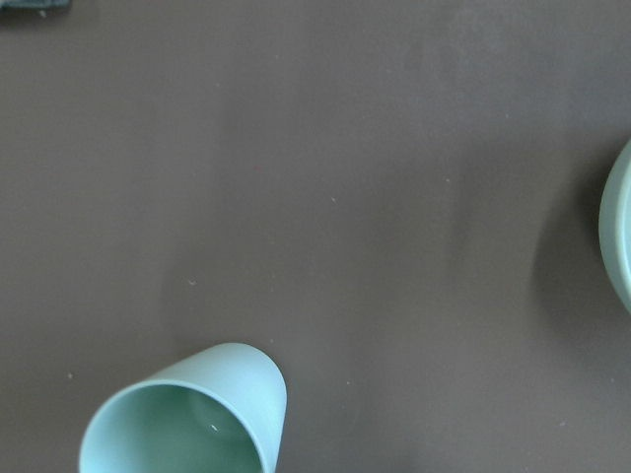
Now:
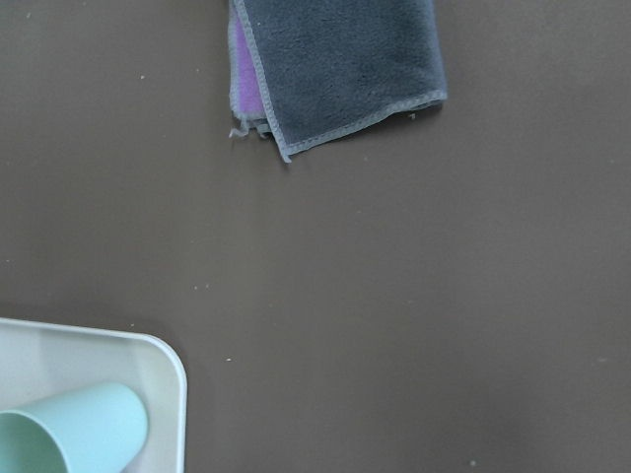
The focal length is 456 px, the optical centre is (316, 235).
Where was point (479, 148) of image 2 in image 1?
[100, 53]
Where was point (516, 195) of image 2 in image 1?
[129, 107]
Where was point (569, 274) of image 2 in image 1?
[169, 193]
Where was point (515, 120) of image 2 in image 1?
[134, 28]
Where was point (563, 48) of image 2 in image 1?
out of view
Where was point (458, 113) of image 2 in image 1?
[84, 14]
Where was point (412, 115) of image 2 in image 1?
[41, 13]
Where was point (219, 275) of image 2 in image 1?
out of view
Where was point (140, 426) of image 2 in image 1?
out of view
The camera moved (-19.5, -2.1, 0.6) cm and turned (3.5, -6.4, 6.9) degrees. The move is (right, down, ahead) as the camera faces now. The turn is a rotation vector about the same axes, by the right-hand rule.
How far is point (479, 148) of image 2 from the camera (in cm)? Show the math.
In image 1: (100, 53)
Lens distortion: small
Corrected for the turn = (100, 53) rotated by (-3.5, 6.4, -6.9) degrees = (146, 114)
Shift in x = 146 - 479 = -333 px
Pixels from centre = 146 - 316 = -170 px
Depth = (focal length · move right - pixels from centre · move ahead) / shift = (456 · (-19.5) - (-170) · 0.6) / (-333) = (-8892 - (-102)) / (-333) = -8790 / (-333) = 26.4 cm
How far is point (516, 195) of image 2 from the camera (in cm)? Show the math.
In image 1: (129, 107)
Lens distortion: small
Corrected for the turn = (129, 107) rotated by (-3.5, 6.4, -6.9) degrees = (177, 160)
Shift in x = 177 - 516 = -339 px
Pixels from centre = 177 - 316 = -139 px
Depth = (focal length · move right - pixels from centre · move ahead) / shift = (456 · (-19.5) - (-139) · 0.6) / (-339) = (-8892 - (-83.4)) / (-339) = -8808.6 / (-339) = 26.0 cm
